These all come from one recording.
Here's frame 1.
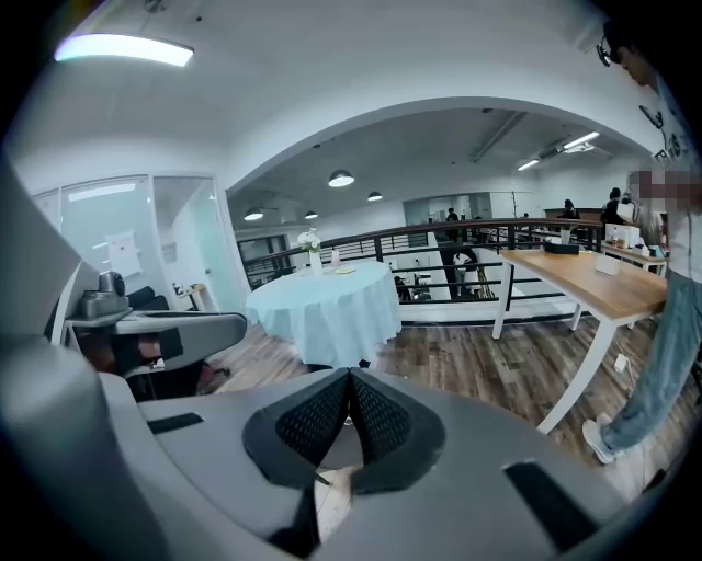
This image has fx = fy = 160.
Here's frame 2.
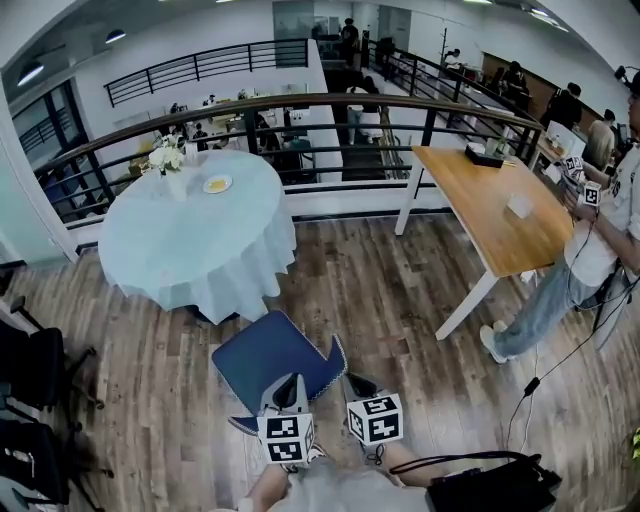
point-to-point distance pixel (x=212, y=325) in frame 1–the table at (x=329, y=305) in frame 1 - 625 millimetres
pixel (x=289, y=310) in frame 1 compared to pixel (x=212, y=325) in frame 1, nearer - Pixel (x=212, y=325) in frame 1
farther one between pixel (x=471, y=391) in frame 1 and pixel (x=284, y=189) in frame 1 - Pixel (x=284, y=189) in frame 1
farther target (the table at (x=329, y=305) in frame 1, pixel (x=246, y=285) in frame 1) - Pixel (x=246, y=285) in frame 1
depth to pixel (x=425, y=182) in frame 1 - 4330 millimetres
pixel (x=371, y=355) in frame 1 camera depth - 827 millimetres
